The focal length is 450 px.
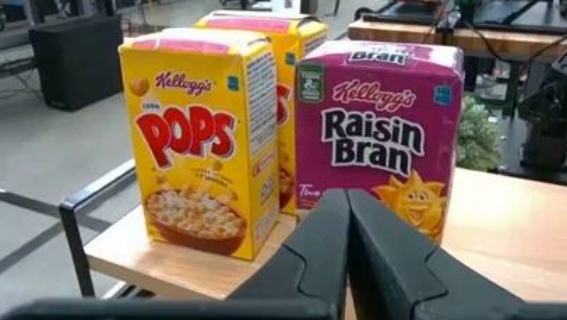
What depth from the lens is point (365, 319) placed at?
8.5 cm

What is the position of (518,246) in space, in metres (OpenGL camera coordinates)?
(0.145, -0.053, -0.272)

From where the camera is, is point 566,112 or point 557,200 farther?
point 566,112

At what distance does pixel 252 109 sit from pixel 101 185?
0.118 m

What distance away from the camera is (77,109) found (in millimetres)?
3219

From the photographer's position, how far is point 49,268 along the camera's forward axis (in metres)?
1.746

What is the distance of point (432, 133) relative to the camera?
19.1 centimetres

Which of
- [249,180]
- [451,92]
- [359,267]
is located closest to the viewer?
[359,267]

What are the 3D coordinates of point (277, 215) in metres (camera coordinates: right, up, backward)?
(-0.003, -0.035, -0.295)

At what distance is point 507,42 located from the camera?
1381 mm

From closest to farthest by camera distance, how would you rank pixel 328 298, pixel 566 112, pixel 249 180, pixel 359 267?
pixel 328 298 → pixel 359 267 → pixel 249 180 → pixel 566 112

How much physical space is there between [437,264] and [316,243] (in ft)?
0.064

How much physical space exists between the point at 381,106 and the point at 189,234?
0.466 feet

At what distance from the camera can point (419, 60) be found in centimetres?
18.5

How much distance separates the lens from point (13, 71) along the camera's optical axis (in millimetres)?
3469

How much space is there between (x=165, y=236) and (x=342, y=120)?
0.461 feet

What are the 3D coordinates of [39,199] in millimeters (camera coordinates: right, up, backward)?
(-1136, -179, -2187)

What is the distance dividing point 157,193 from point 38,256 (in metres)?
1.807

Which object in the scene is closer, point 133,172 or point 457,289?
point 457,289

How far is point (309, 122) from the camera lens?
0.208 meters

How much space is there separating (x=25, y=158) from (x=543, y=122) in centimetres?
265.2

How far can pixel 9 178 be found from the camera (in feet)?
7.787

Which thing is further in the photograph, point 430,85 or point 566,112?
point 566,112
